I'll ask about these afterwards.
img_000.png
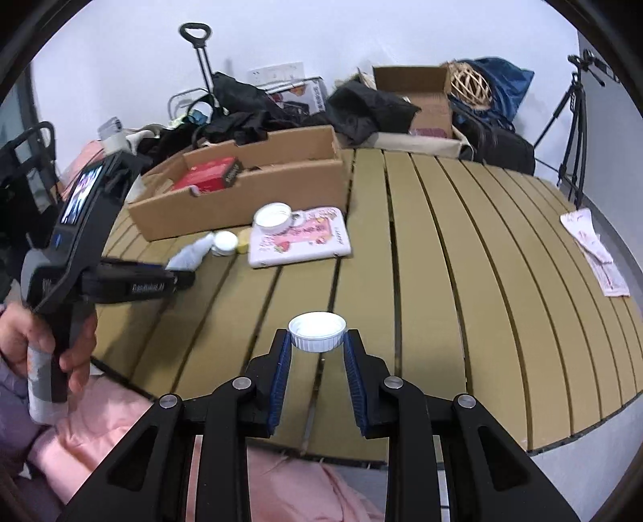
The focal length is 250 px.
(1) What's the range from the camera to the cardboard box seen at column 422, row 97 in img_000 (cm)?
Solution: 50.5 cm
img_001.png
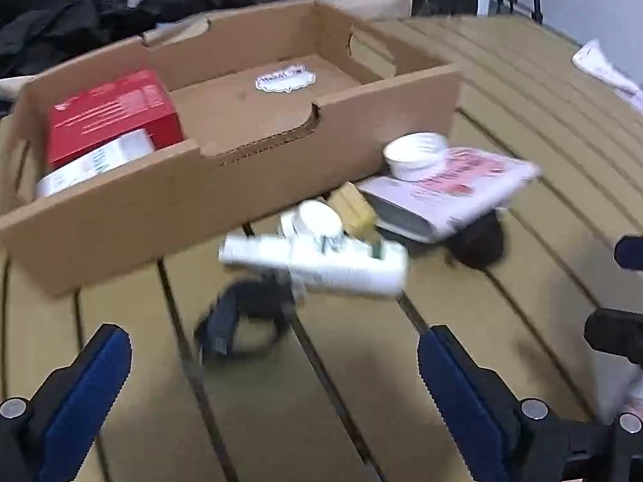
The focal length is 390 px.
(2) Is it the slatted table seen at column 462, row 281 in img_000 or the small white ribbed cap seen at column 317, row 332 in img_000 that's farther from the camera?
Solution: the slatted table
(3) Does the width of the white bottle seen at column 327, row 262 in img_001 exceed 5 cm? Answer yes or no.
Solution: no
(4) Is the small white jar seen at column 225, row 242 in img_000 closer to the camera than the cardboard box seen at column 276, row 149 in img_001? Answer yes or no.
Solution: no
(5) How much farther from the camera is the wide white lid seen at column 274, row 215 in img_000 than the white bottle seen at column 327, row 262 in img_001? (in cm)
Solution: 6.7 cm
